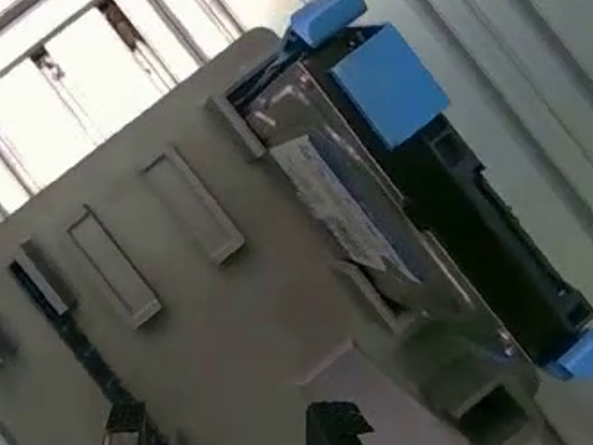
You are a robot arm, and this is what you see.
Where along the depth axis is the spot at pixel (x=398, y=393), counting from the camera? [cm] ~27.3 centimetres
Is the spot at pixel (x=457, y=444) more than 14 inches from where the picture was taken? nope
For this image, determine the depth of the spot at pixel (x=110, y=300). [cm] ~31.1 centimetres
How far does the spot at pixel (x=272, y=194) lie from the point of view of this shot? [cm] ~33.0 centimetres
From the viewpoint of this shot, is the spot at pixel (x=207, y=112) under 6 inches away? nope
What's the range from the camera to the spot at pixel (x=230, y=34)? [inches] ~13.2 inches
